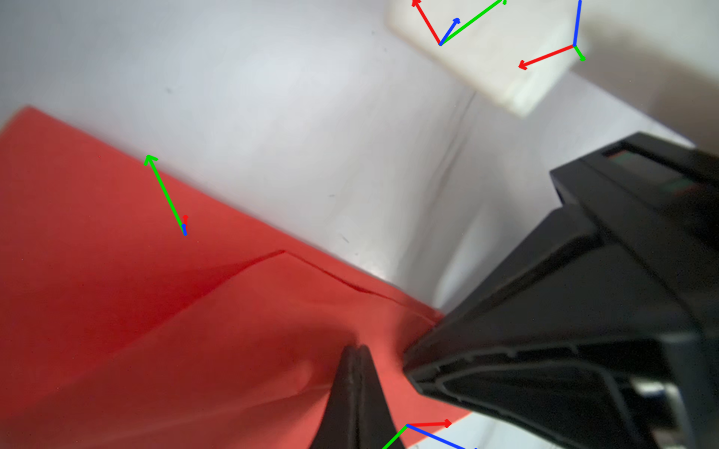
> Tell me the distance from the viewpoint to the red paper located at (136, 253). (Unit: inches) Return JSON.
{"result_in": 2.7}
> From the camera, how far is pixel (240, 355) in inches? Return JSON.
{"result_in": 3.2}
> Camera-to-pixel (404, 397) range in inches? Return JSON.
{"result_in": 4.3}
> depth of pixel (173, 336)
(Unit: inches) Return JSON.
{"result_in": 2.9}
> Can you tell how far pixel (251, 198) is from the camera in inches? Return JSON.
{"result_in": 3.1}
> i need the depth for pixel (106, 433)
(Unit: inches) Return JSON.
{"result_in": 2.8}
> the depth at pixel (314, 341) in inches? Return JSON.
{"result_in": 3.5}
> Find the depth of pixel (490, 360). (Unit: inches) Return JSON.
{"result_in": 3.0}
